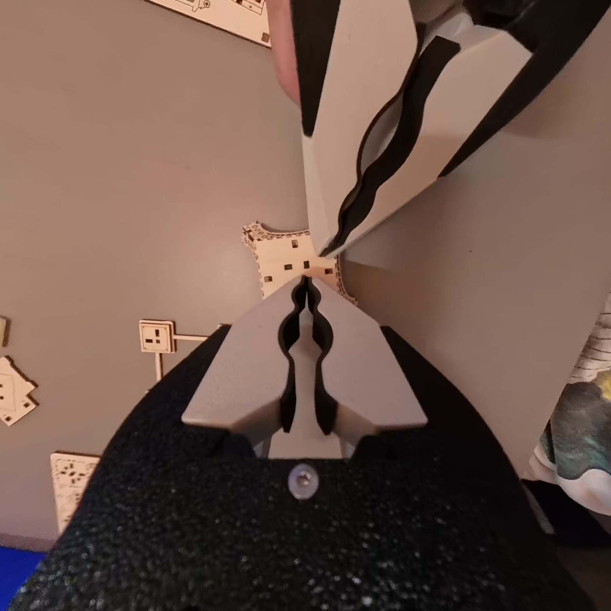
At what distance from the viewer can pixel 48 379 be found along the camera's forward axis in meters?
0.206

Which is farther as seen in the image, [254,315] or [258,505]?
[254,315]

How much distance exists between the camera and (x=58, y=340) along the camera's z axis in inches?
7.84

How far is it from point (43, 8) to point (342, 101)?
213 millimetres

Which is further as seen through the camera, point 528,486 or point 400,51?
point 528,486

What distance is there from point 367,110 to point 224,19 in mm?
138

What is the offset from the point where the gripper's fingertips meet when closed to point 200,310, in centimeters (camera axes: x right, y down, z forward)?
(-7.9, 1.8, 3.9)

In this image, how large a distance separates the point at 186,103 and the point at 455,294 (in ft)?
0.719

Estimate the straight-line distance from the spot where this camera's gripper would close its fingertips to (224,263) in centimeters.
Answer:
6.8

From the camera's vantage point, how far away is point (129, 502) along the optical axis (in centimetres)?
5.0

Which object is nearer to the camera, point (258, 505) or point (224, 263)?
point (258, 505)

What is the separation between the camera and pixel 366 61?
0.076 m

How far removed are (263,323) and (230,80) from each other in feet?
0.527

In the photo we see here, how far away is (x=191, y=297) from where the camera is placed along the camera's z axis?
190mm

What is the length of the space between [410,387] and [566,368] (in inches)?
8.14

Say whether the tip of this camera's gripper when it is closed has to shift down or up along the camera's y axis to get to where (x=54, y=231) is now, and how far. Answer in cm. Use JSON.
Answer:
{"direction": "up", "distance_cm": 3.8}

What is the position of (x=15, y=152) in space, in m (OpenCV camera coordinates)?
(-0.193, -0.102, 0.171)

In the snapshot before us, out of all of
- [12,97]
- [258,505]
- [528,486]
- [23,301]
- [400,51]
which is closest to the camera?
[258,505]

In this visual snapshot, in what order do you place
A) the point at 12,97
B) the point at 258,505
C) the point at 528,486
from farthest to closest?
the point at 528,486, the point at 12,97, the point at 258,505

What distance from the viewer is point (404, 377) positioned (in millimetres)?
77

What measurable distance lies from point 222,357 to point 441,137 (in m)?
0.111

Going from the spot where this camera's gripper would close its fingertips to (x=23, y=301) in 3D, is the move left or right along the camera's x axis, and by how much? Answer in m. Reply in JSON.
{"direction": "left", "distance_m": 0.212}

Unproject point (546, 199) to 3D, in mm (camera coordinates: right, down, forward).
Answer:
(158, -70, 168)

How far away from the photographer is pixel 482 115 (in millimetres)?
91

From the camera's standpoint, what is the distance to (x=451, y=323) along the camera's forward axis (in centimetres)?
18.8

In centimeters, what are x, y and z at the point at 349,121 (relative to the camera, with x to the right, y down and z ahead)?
(1.5, -6.3, 8.8)

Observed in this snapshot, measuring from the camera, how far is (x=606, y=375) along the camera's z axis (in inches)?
7.54
